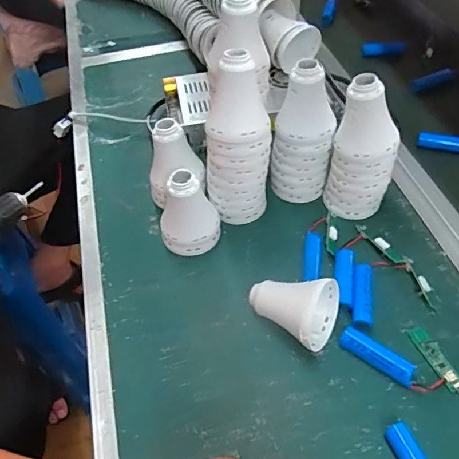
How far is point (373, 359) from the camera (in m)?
0.406
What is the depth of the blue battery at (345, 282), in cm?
46.6
